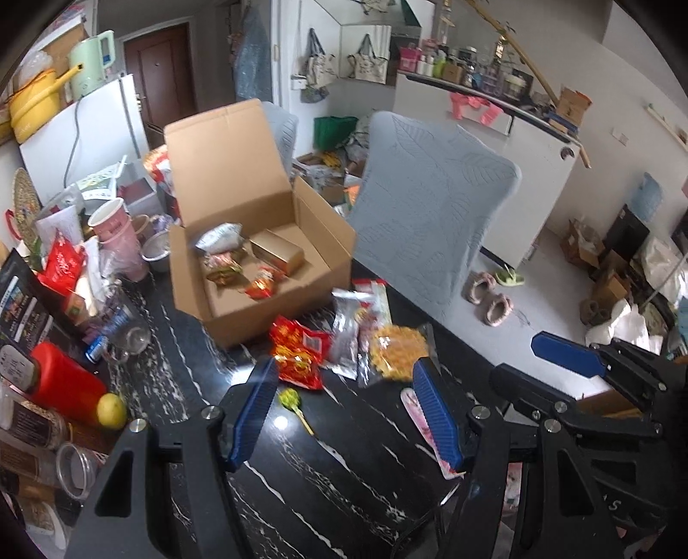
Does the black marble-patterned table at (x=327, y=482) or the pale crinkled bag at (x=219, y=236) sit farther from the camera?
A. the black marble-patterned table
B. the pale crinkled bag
B. the pale crinkled bag
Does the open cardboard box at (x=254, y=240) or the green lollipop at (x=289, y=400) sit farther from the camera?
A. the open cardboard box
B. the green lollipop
A. the open cardboard box
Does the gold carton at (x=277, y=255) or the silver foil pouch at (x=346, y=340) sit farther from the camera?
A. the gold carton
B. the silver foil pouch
A. the gold carton
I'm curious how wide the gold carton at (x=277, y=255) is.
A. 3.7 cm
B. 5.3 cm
B. 5.3 cm
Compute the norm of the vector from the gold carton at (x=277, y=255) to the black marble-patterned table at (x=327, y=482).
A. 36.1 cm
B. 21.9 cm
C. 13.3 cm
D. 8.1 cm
A. 36.1 cm
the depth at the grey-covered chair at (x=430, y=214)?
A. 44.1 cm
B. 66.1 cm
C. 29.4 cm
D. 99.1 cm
B. 66.1 cm
